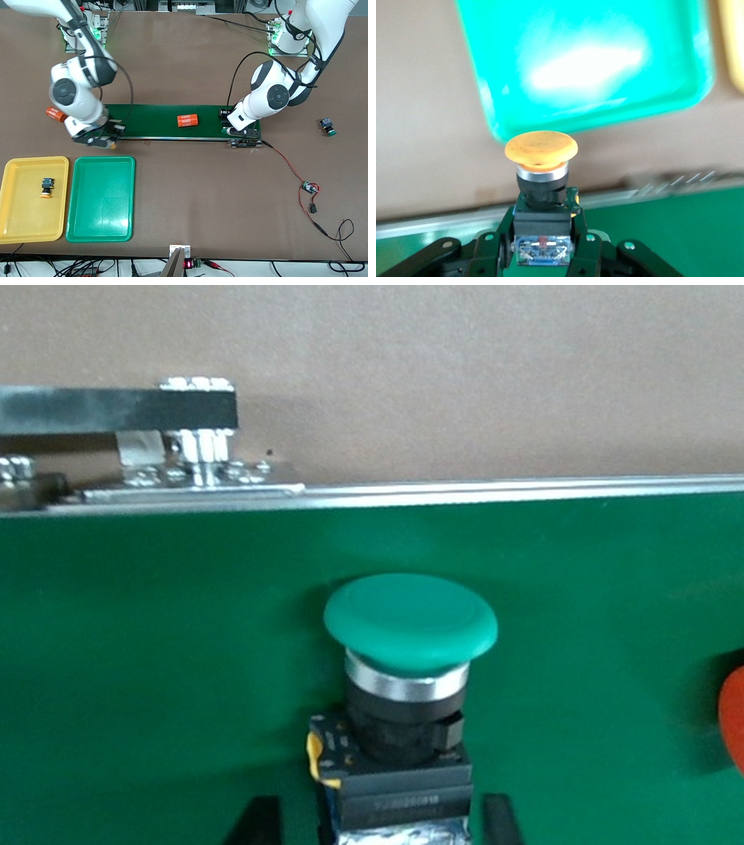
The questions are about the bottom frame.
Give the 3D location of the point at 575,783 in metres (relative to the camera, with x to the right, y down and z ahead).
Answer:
(0.063, 0.068, 0.179)

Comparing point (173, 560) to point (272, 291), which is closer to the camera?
point (173, 560)

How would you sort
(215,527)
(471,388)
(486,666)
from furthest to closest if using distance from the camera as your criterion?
1. (471,388)
2. (486,666)
3. (215,527)

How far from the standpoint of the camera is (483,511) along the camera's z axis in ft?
0.50

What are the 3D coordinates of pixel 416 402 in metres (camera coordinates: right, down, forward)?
(0.016, -0.057, 0.214)

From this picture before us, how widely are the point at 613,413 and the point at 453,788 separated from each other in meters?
0.16

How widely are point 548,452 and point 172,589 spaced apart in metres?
0.15

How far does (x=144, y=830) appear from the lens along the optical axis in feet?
0.51

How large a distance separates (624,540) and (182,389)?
124 mm

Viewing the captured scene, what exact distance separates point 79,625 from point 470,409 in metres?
0.15

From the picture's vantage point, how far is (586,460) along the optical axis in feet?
0.77

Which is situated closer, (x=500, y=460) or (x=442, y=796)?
(x=442, y=796)

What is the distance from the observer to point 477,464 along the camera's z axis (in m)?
0.23

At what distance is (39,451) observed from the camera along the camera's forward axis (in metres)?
0.19

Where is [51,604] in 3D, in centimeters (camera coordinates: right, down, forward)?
(-7.1, 0.9, 13.8)

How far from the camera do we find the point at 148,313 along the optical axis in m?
0.19

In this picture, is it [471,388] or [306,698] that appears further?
[471,388]

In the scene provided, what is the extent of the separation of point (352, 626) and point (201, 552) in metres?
0.04

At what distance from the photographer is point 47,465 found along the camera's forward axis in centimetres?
19.1

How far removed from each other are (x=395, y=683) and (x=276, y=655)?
3.4 centimetres

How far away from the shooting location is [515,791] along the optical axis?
175 millimetres

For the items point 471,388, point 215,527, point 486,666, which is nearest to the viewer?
point 215,527

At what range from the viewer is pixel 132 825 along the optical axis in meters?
0.15
